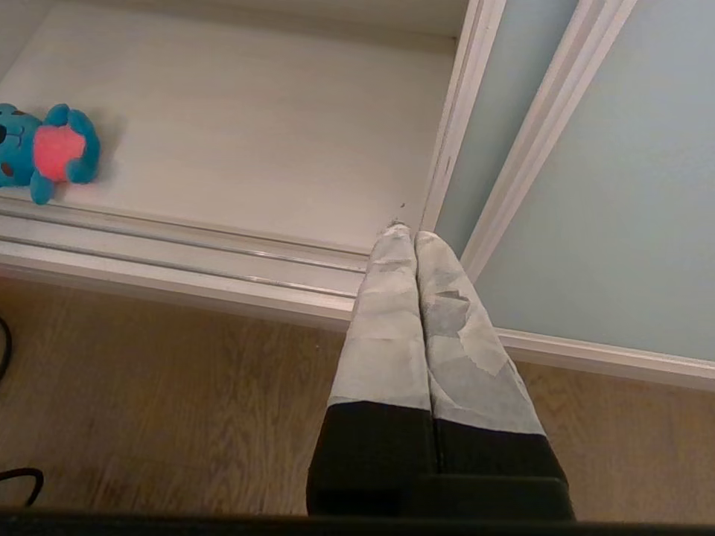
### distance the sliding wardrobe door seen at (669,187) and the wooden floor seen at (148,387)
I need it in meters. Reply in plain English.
Around 0.692 m, point to point.

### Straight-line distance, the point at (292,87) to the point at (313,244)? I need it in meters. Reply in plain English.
Somewhere around 0.316 m.

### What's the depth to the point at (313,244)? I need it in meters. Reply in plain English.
Around 0.731 m.

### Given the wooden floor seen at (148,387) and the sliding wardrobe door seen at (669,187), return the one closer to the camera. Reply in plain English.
The sliding wardrobe door sits closer.

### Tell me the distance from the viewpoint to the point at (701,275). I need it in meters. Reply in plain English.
About 0.484 m.

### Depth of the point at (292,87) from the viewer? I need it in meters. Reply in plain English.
It's about 0.856 m away.

